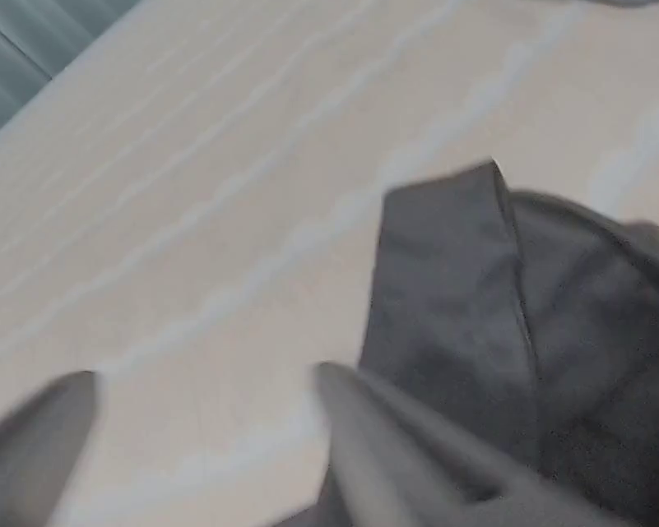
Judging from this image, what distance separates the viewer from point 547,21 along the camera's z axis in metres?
0.200

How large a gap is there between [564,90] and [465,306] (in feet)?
0.364

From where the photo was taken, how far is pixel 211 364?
0.200m

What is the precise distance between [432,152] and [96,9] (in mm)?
1302

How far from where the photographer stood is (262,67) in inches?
12.61

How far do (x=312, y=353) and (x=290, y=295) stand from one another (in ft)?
0.101

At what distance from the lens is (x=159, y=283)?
0.247m

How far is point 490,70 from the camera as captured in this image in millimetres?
205

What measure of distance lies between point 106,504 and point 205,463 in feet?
0.199

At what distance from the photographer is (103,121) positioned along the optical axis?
457mm

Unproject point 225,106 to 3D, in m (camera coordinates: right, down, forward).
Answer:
(-0.080, -0.125, 0.319)

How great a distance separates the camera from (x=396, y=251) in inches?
6.79

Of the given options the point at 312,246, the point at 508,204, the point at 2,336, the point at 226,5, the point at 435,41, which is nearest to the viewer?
the point at 508,204

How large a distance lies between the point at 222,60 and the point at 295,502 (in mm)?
365

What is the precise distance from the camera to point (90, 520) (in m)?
0.178

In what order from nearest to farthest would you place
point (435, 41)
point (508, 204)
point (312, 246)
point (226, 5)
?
point (508, 204)
point (312, 246)
point (435, 41)
point (226, 5)

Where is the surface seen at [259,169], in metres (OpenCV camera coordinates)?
(-0.042, -0.057, 0.256)

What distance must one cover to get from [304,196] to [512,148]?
10.4 cm

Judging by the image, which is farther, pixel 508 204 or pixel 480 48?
pixel 480 48

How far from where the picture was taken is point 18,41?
967 mm

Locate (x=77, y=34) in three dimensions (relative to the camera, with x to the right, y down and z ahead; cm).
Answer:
(-76.4, -69.9, 103.5)

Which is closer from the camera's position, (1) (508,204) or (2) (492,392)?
(2) (492,392)
